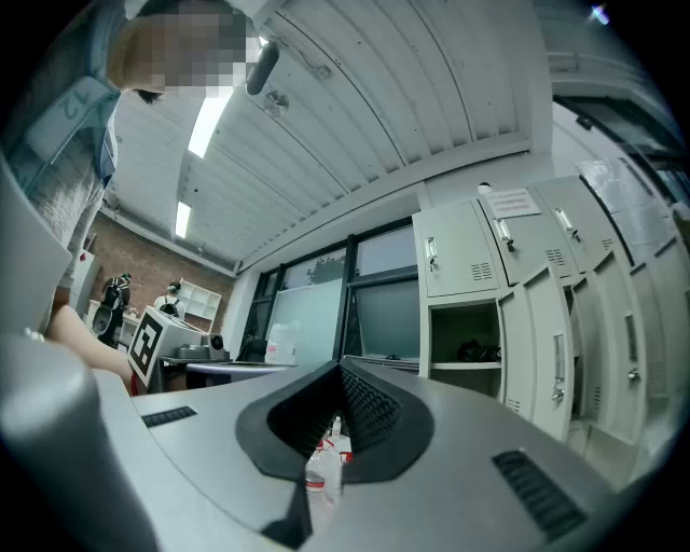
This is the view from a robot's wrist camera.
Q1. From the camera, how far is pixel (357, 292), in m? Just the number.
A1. 1.81

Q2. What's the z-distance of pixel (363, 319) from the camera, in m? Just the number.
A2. 1.63

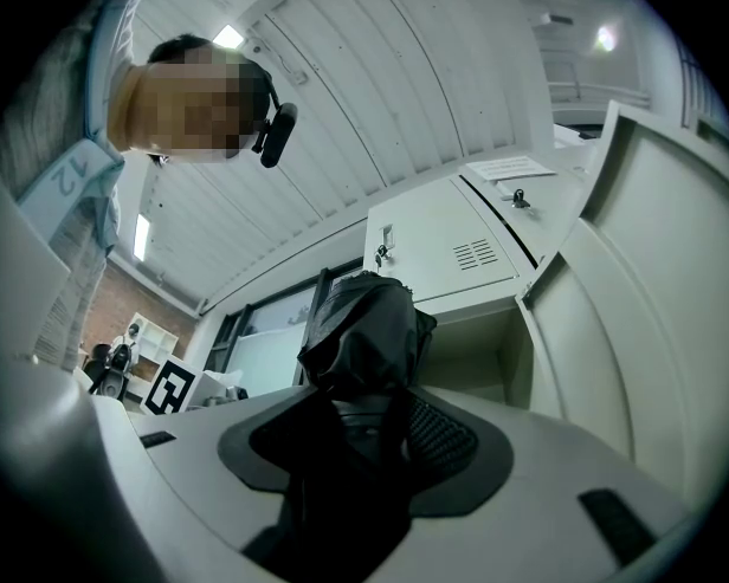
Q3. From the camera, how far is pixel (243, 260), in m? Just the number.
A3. 2.27

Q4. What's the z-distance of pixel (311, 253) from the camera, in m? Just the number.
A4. 1.79

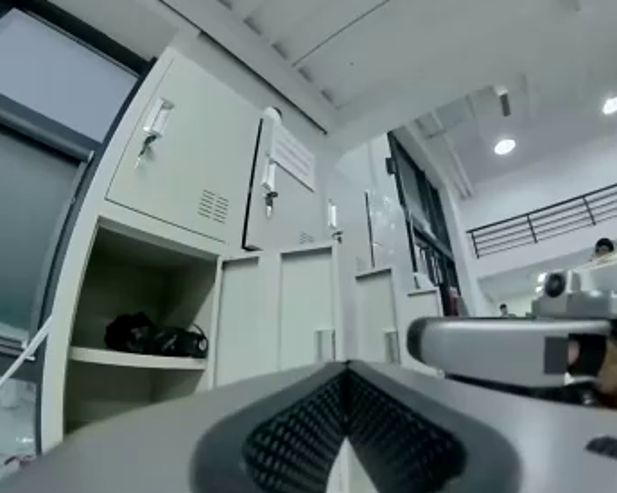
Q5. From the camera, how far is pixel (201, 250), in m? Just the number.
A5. 0.53

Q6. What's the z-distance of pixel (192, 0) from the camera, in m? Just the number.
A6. 1.08

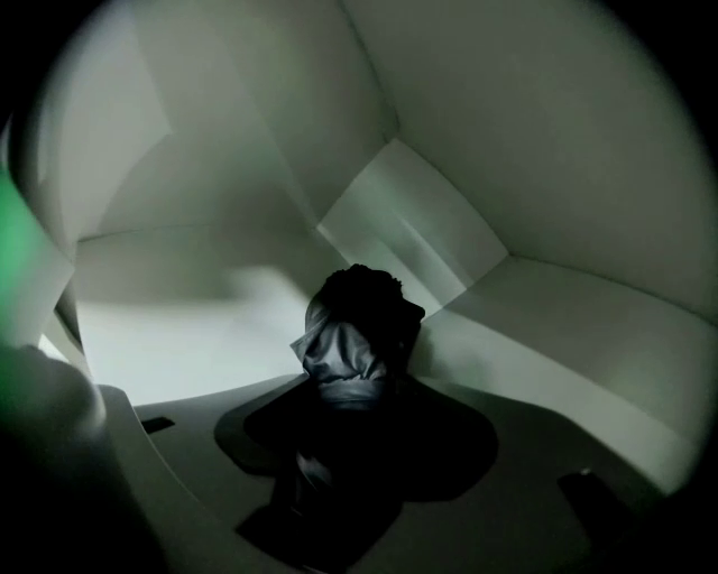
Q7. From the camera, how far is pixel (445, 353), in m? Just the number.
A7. 0.19

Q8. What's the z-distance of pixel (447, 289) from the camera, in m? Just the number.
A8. 0.28

